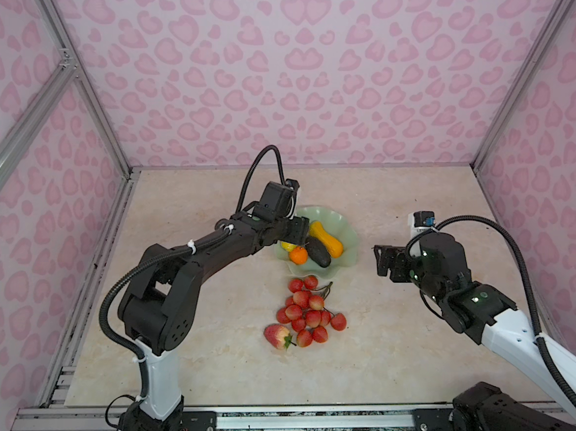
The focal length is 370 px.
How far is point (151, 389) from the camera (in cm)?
58.9
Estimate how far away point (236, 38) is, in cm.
94.5
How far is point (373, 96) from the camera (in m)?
1.075
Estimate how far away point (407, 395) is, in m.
0.798
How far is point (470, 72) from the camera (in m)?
1.018
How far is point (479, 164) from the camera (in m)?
1.240
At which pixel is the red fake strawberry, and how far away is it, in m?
(279, 336), 0.834 m
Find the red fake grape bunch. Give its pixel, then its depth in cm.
(304, 310), 86.7 cm
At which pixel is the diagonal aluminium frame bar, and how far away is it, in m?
(15, 136), 0.747 m
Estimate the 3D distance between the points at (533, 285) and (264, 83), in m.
0.930
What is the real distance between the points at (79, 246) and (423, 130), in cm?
107.8
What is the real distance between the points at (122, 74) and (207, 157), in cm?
35.6
